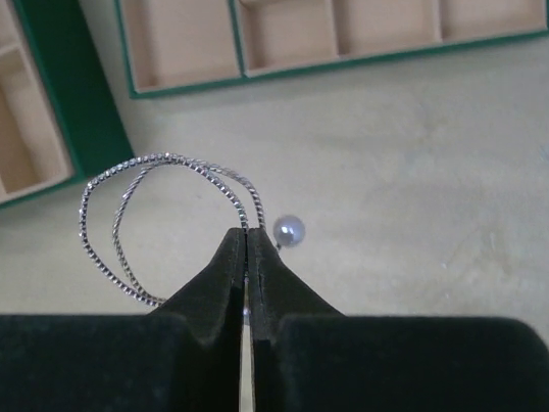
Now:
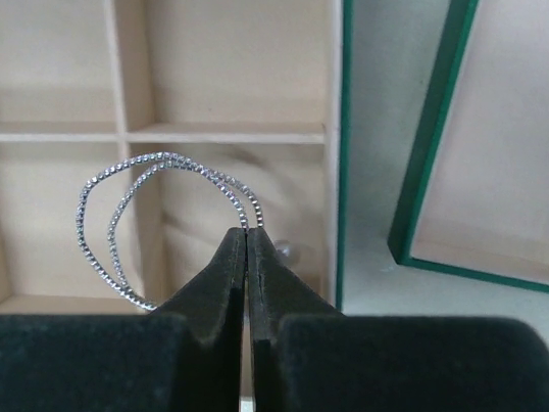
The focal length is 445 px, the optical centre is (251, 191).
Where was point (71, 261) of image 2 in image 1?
out of view
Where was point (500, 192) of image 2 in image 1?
[192, 36]
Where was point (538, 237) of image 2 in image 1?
[228, 57]
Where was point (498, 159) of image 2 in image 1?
[181, 15]
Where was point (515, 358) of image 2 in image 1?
on the gripper
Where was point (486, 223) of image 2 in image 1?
[193, 60]
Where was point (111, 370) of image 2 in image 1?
on the gripper
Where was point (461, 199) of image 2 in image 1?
[172, 50]
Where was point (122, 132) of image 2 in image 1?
out of view
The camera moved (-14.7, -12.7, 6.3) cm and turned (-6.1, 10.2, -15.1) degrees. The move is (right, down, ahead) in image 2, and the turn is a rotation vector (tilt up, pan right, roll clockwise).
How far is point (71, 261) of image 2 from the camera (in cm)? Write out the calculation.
In image 1: out of view, so can't triangulate
Estimated depth ≈ 20.7 cm
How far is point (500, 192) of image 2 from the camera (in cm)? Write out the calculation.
In image 1: (192, 36)
Lens distortion: small
Without the rotation = (192, 36) rotated by (6.1, -10.2, 15.1) degrees = (158, -47)
Disparity in x = 158 − 500 = -342 px
Pixels from centre = 158 − 251 = -93 px
Depth = (focal length × move right − pixels from centre × move ahead) / disparity = (445 × (-14.7) − (-93) × 6.3) / (-342) = (-6541.5 − (-585.9)) / (-342) = -5955.6 / (-342) = 17.4 cm
